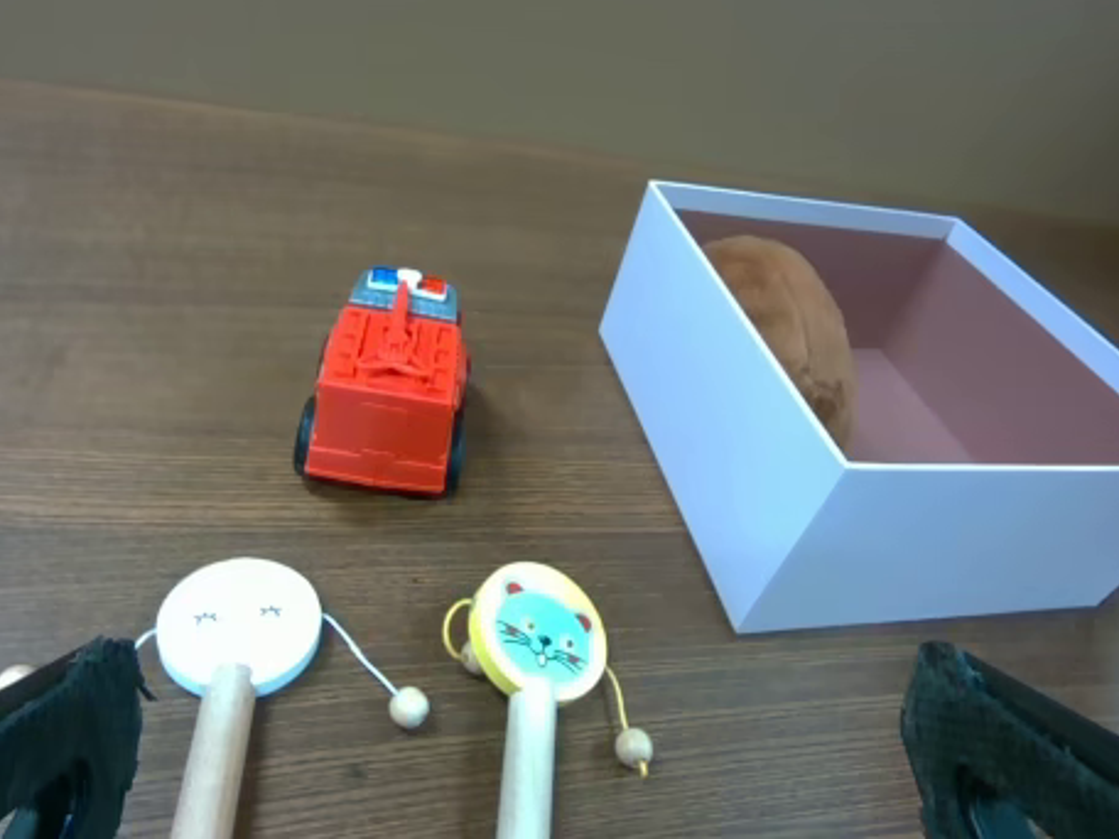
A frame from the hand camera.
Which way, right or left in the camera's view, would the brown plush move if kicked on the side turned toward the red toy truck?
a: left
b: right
b
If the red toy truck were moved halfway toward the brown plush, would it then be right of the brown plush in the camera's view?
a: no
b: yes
a
